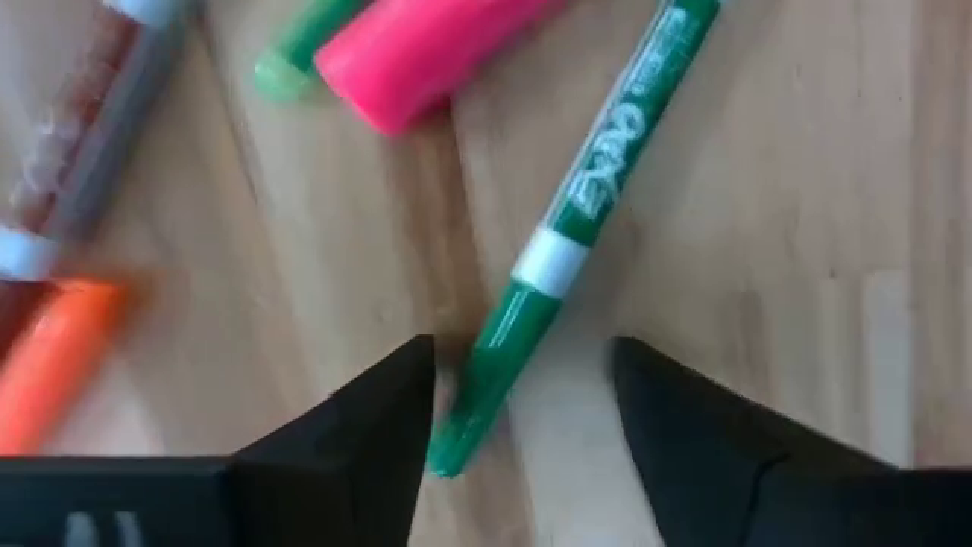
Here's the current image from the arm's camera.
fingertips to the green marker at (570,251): 28 mm.
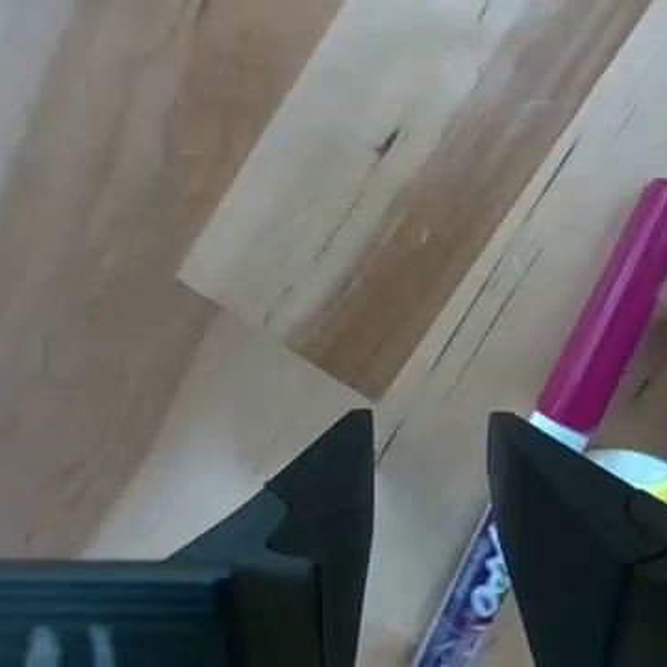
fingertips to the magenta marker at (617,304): 40 mm.
